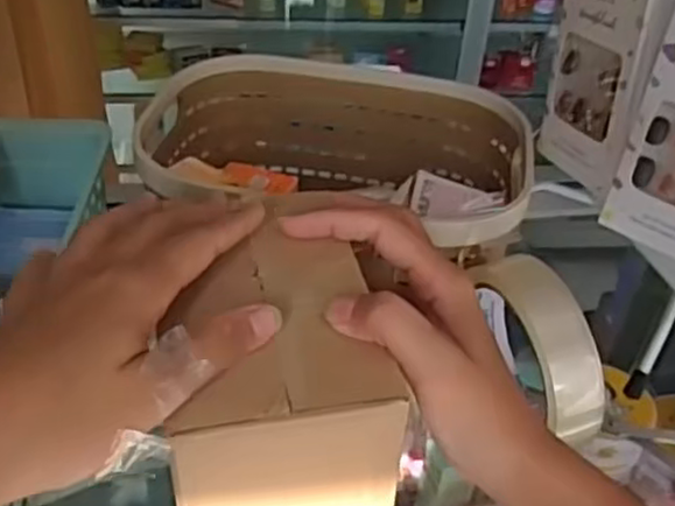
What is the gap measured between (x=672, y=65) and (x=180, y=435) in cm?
27.0

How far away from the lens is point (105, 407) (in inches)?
9.18

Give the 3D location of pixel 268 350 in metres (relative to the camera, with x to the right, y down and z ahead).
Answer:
(-0.025, 0.035, 0.285)

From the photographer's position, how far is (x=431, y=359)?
284 mm

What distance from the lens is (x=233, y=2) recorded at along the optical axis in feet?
5.839

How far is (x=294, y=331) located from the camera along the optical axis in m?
0.294

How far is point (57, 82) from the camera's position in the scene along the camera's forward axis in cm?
139.0

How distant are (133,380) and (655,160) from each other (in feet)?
0.909

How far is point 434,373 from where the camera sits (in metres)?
0.285

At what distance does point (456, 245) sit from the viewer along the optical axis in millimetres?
399

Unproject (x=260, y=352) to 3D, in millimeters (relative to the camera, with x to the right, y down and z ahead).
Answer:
(-28, 36, 284)

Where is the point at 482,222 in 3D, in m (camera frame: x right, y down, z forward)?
(0.070, -0.014, 0.395)

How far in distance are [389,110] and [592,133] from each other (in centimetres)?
14.2

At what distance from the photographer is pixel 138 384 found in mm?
242

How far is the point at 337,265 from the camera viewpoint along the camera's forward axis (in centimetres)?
32.7

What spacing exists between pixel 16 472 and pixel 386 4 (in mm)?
1704

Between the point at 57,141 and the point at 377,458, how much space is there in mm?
291
